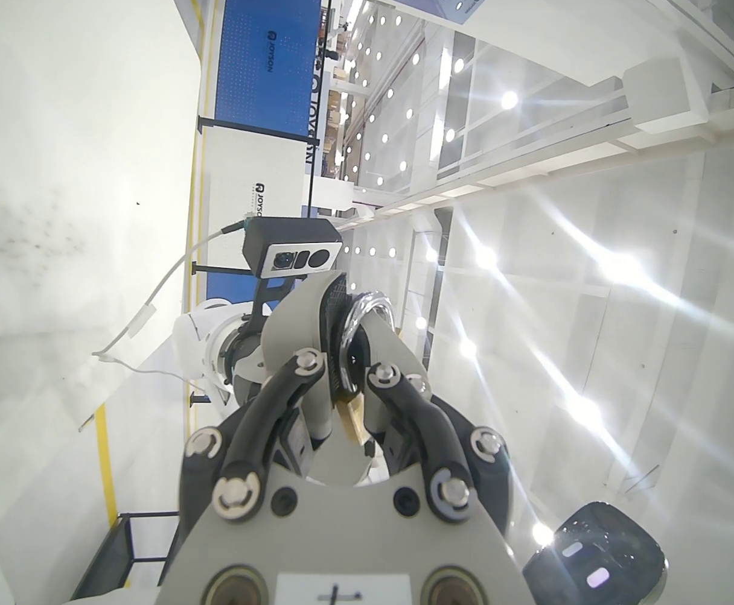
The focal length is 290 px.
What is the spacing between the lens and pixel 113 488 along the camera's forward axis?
1703 mm

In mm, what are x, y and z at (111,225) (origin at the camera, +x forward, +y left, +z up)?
(328, 317, 96)

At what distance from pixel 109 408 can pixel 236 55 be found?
318.6 centimetres

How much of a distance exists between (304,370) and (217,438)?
0.100 ft

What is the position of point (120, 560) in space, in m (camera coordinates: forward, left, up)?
(1.680, 1.660, -1.751)

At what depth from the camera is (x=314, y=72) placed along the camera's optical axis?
278.3 cm

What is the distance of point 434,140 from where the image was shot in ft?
18.21

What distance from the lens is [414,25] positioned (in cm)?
542.1

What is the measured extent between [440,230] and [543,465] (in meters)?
4.26

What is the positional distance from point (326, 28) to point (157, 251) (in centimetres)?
343.6

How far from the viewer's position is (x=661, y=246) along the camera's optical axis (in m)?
3.09

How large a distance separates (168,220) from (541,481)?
5158 mm

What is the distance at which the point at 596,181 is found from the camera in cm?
377.0

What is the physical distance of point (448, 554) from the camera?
0.180ft

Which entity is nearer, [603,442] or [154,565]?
[154,565]

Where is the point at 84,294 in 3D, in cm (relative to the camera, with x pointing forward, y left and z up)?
(29.1, 31.5, 0.9)

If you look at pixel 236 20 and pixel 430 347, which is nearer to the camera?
pixel 236 20

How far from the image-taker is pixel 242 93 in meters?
2.66

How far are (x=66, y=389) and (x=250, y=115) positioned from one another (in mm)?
3245

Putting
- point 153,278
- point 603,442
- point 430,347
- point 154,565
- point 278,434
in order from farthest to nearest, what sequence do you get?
1. point 430,347
2. point 603,442
3. point 154,565
4. point 153,278
5. point 278,434

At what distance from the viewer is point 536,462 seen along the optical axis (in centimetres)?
404.1

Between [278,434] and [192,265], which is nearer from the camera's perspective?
[278,434]

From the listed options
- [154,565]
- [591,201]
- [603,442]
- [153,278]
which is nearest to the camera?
[153,278]
